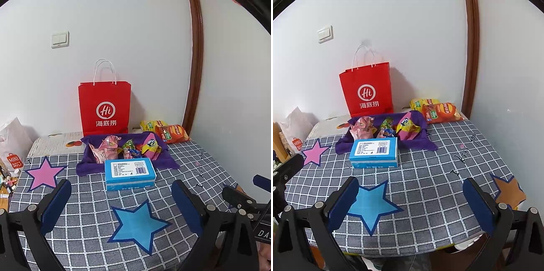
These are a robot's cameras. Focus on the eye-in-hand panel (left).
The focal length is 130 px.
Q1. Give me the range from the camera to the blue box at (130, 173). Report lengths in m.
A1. I'd estimate 0.377m.

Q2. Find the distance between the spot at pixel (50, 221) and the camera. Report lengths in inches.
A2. It's about 2.2in away.

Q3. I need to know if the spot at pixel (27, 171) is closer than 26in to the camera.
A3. Yes

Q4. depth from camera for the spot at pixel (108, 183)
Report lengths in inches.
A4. I'd estimate 13.9in.

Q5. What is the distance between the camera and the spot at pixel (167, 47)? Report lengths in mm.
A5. Roughly 609mm from the viewpoint.

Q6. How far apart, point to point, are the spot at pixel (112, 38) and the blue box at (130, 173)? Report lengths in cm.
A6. Approximately 62.1cm.

